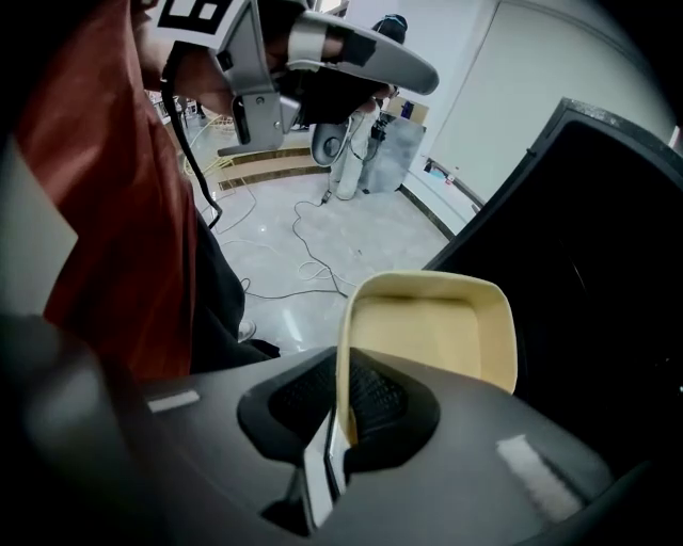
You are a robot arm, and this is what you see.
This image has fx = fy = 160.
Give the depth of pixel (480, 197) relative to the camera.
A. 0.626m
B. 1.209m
B.
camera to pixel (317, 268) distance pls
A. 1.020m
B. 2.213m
A.
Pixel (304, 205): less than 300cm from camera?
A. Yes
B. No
A.
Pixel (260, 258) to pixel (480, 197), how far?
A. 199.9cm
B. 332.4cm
A.
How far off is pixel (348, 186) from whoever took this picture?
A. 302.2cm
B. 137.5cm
B.
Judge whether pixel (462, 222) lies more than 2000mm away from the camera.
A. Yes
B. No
B.
